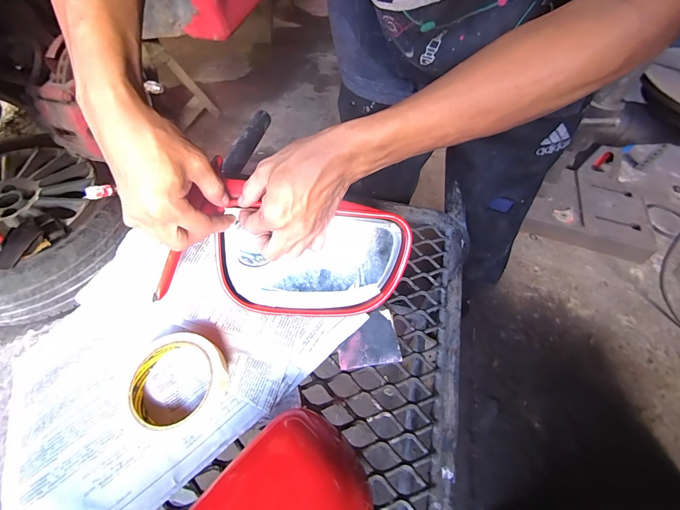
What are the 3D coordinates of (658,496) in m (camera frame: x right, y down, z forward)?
(0.677, 0.512, 0.661)

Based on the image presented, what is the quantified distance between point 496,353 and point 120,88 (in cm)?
98.9

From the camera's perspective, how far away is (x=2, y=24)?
1.791ft

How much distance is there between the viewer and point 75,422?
1.013 feet

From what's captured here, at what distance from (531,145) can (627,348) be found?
945 mm

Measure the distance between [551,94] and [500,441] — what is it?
2.783ft

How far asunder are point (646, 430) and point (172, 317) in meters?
1.117

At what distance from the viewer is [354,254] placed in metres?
0.332

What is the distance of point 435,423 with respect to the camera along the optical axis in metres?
0.323

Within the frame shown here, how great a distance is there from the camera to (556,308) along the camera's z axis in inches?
39.34

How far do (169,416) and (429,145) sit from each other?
0.352 metres

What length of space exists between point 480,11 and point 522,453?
923 millimetres

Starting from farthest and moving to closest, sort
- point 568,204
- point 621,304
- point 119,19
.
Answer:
point 568,204
point 621,304
point 119,19

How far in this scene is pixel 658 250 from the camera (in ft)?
3.512

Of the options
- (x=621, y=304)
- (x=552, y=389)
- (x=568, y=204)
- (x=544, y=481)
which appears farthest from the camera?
(x=568, y=204)

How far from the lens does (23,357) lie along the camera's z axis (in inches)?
15.24

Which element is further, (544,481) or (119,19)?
(544,481)

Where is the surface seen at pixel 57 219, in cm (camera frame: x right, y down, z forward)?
(-74.6, -9.3, 82.4)

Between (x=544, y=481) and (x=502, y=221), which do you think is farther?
(x=544, y=481)

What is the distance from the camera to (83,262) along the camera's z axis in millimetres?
824

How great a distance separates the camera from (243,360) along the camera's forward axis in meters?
0.338

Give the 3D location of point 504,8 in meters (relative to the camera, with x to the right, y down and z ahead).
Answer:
(0.142, -0.213, 0.269)

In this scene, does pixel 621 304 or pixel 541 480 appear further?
pixel 621 304
